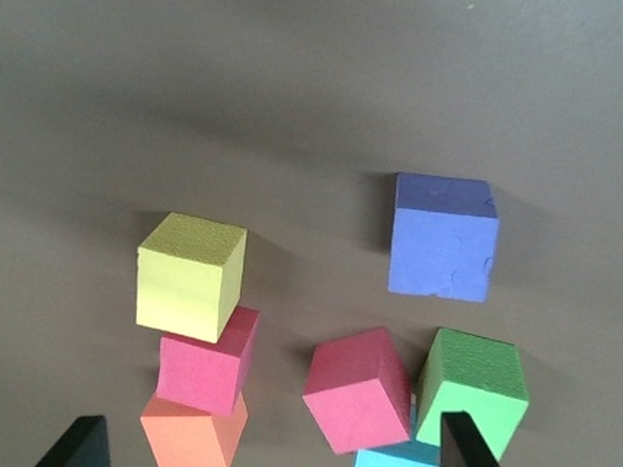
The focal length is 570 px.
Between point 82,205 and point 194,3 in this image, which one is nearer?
point 194,3

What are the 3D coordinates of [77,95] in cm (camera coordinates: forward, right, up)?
(39.2, -16.4, 9.7)

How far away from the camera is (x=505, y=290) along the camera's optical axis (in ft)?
1.316

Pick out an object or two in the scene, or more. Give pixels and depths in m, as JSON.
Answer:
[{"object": "purple foam cube", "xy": [444, 236], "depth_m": 0.329}]

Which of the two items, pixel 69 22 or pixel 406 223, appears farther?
pixel 69 22

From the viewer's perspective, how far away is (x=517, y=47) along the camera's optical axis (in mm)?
328

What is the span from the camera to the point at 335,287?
426mm

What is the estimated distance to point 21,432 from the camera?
0.569 m

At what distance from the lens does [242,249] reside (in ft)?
1.363

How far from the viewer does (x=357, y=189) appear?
38.7 cm

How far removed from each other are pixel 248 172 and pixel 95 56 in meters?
0.129

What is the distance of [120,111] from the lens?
39.2 centimetres

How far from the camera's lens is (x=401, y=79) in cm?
34.8

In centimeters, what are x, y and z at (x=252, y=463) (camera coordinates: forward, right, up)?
(52.8, -5.5, -21.3)

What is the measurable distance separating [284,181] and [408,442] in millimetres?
220

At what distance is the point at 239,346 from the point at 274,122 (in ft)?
0.530

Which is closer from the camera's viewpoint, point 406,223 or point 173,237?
point 406,223

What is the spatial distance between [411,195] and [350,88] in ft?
0.261
